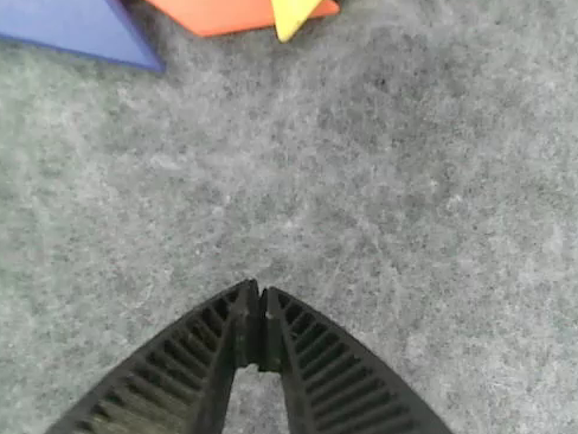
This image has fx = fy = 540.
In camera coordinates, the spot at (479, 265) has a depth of 0.155 m.
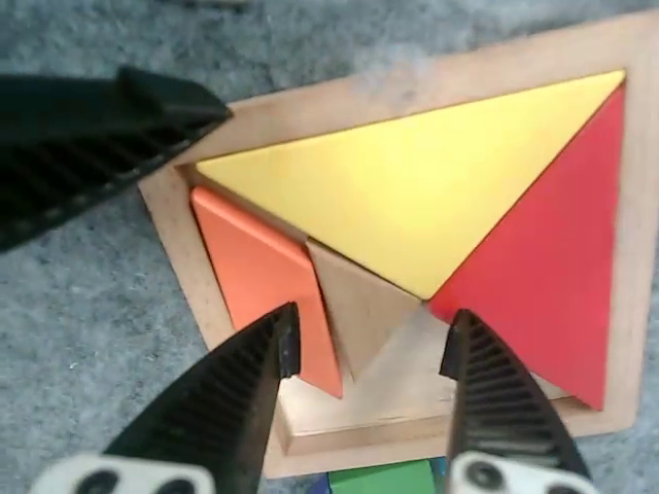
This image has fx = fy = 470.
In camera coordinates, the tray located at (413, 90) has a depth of 0.111 m.
